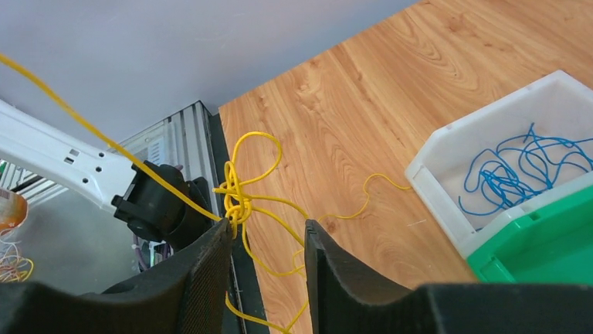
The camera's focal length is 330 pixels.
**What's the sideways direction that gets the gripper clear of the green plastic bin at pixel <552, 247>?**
left

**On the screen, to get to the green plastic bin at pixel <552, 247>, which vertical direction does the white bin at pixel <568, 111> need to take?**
down

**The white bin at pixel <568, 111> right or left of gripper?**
right

